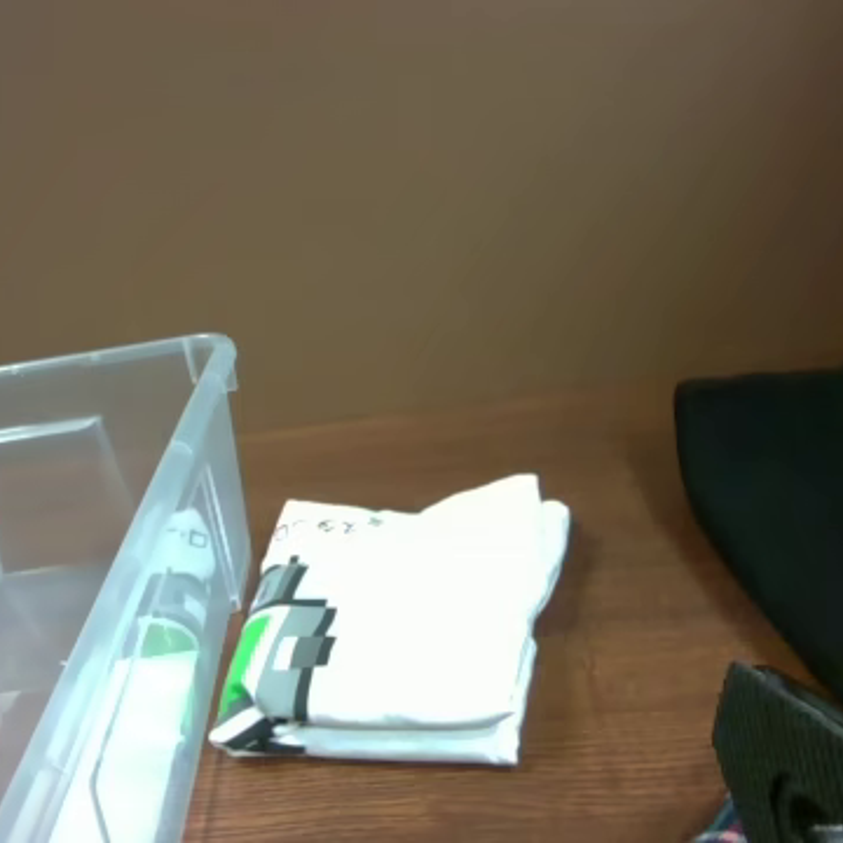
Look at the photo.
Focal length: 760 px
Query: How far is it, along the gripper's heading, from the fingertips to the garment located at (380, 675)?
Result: 6.8 inches.
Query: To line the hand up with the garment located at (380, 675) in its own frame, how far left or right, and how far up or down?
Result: Right: 0.1 inches; down: 6.2 inches.
